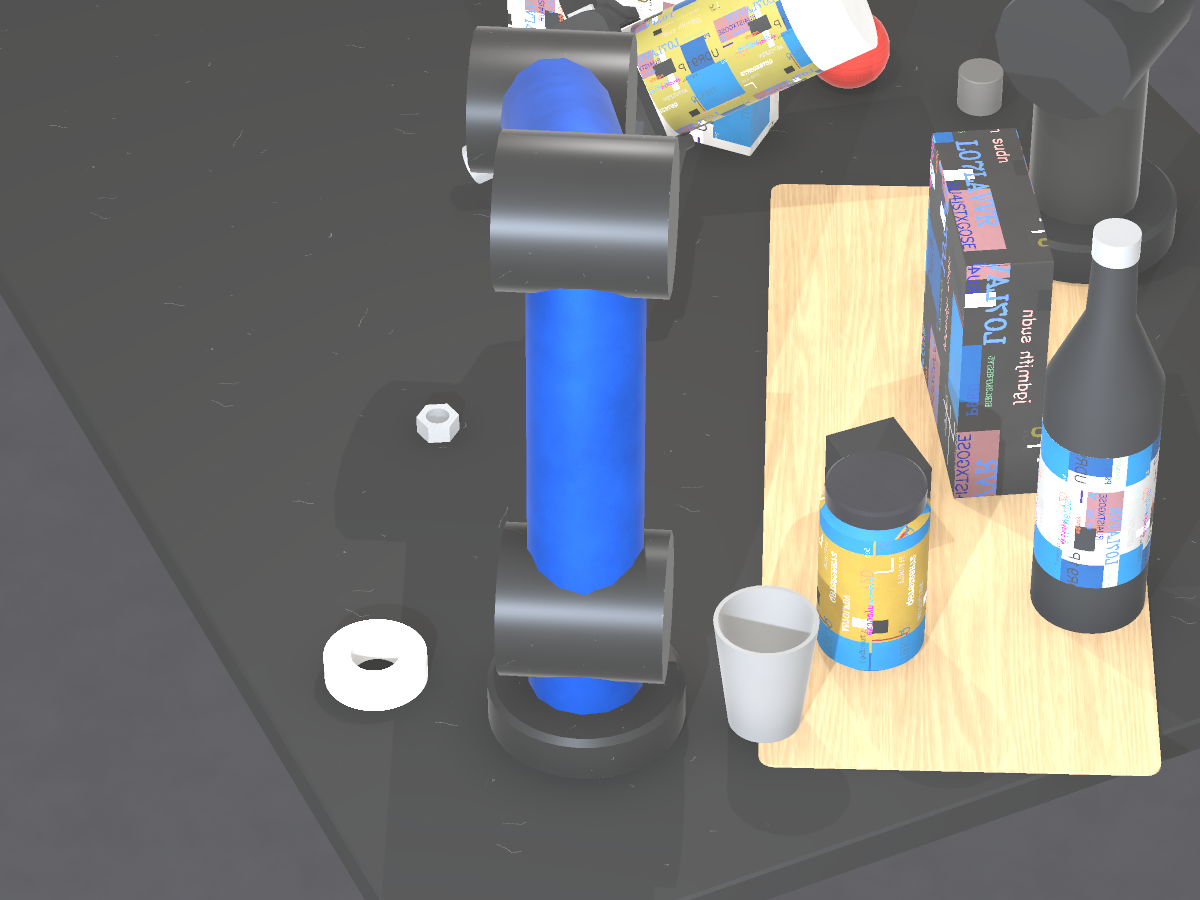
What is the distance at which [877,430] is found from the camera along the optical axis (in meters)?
2.973

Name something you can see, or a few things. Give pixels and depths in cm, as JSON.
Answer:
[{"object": "jar", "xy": [873, 560], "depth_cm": 279.1}]

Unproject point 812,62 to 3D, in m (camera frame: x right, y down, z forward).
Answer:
(0.152, -0.276, 3.134)

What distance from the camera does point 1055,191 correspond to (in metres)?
3.163

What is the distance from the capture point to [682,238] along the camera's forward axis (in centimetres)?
322.5

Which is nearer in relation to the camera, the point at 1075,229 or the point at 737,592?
the point at 737,592

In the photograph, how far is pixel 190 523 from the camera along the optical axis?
9.788 feet

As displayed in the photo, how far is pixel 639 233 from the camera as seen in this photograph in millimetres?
2576

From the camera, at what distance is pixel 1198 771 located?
3.907 metres

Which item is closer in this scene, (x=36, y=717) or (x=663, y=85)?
(x=663, y=85)

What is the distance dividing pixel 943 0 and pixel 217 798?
0.998 metres

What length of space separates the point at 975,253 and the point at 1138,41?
0.265 meters

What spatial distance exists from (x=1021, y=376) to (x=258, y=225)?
629mm

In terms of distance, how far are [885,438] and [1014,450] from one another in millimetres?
88

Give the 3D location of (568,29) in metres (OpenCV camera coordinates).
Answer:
(-0.022, -0.291, 3.038)

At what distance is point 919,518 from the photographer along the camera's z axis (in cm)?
279.3

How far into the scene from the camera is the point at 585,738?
2.767m

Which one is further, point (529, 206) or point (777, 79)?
point (777, 79)
